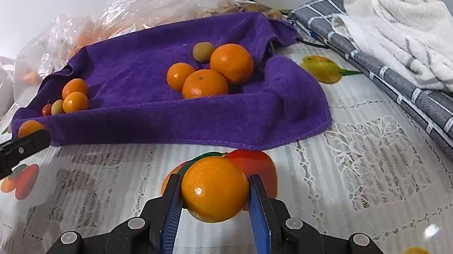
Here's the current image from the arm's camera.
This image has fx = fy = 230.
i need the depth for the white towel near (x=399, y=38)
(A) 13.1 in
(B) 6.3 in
B
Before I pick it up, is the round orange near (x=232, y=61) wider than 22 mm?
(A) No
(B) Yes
B
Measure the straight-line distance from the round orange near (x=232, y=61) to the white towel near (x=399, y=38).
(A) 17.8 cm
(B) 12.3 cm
A
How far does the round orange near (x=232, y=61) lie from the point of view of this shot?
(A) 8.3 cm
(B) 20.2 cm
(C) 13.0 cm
B
